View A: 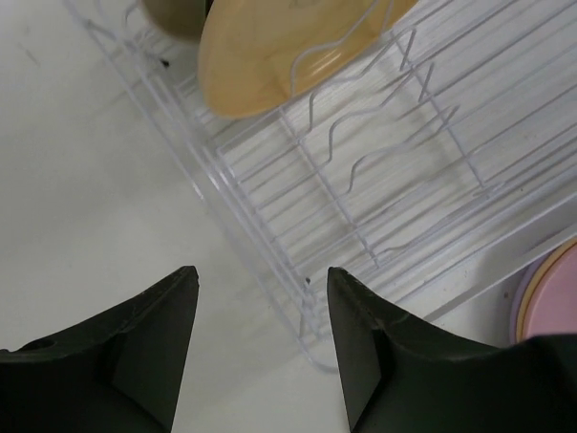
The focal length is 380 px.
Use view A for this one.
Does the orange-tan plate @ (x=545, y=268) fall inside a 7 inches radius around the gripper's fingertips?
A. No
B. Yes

A

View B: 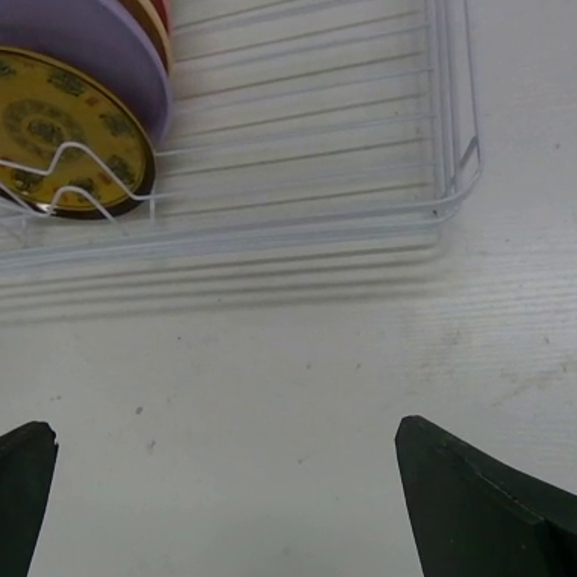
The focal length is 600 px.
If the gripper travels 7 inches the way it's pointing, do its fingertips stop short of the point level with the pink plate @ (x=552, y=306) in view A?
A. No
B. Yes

A

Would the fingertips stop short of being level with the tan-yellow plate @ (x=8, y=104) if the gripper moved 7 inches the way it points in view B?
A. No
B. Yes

B

